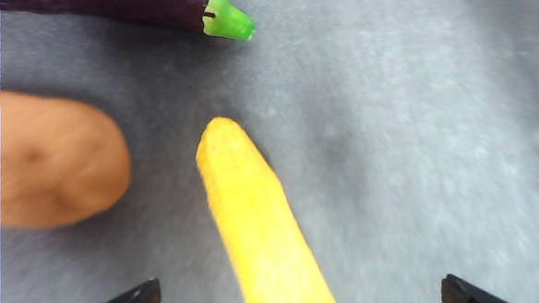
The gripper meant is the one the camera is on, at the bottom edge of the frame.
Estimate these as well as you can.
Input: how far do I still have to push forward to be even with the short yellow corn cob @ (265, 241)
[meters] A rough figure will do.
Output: 0.07 m
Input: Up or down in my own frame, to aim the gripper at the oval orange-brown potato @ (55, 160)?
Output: Up
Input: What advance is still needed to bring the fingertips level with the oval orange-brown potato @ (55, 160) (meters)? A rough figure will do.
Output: 0.06 m
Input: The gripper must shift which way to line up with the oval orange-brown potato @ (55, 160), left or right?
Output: Left
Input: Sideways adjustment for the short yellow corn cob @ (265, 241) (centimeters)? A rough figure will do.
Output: Left: 2 cm
